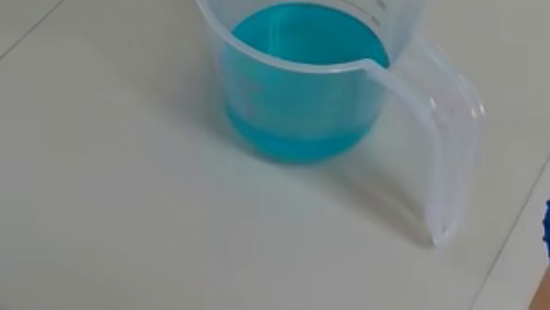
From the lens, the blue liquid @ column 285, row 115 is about 29.8cm away.
